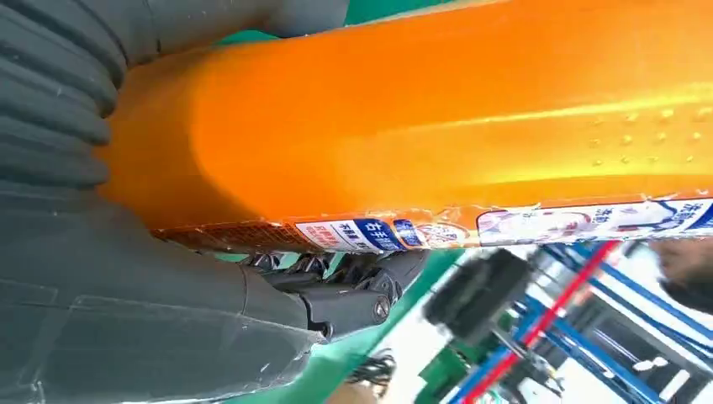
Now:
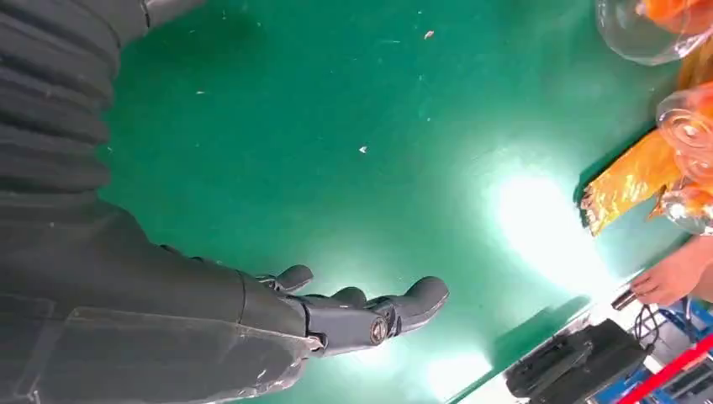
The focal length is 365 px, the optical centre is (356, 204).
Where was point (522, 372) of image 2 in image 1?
[435, 300]
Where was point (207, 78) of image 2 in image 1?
out of view
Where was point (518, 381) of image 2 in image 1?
[432, 308]
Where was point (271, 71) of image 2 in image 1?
out of view
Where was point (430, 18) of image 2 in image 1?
out of view
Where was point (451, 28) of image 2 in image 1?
out of view
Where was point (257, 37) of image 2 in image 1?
out of view
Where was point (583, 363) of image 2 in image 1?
[483, 284]
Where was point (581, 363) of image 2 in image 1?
[482, 284]
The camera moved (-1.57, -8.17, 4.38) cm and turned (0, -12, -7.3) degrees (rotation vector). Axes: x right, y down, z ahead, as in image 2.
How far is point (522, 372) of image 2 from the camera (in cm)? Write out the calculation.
Same point in image 1: (435, 300)
Lens distortion: small
With the camera's turn undone = (435, 300) rotated by (0, 12, 7.3) degrees = (506, 321)
Parallax in y = 321 - 372 = -51 px
Pixels from centre = 321 - 204 = 117 px
Depth = (focal length * move down - pixels from centre * move ahead) / parallax = (365 * (-8.17) - 117 * 4.38) / (-51) = (-2982.05 - 512.46) / (-51) = -3494.51 / (-51) = 68.5 cm
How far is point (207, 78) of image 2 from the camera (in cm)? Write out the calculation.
Same point in image 1: out of view, so can't triangulate
Depth by eye: about 15.3 cm
